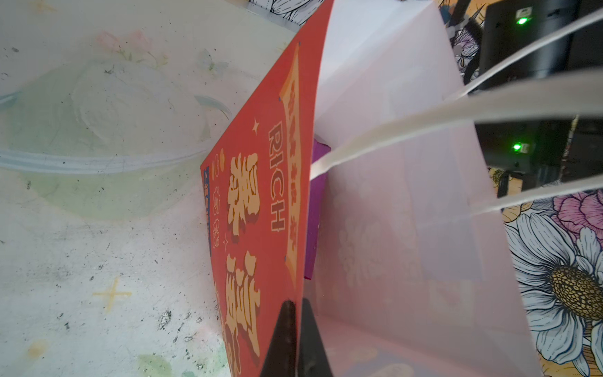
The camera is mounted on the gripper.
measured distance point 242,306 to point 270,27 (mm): 447
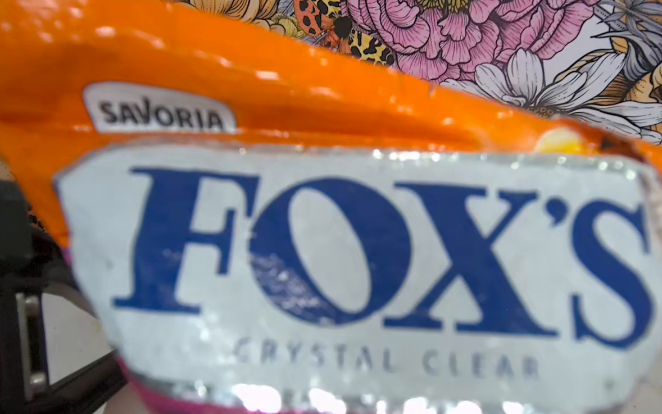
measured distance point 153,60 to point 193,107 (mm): 8
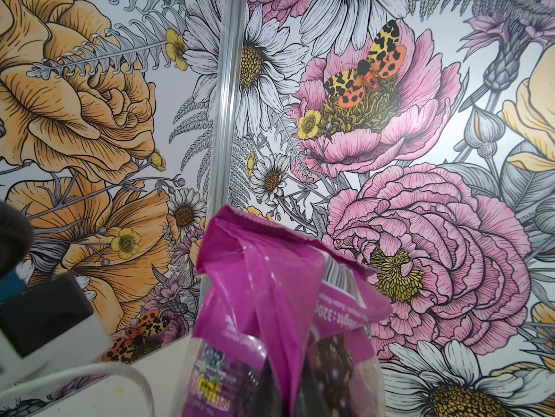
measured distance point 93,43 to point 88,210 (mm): 276
